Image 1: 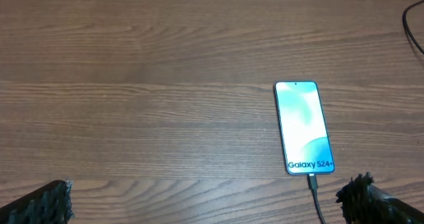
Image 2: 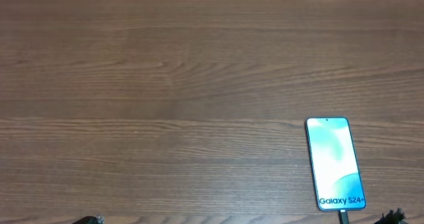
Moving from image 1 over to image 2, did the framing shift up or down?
Up
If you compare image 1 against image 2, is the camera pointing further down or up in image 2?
Up
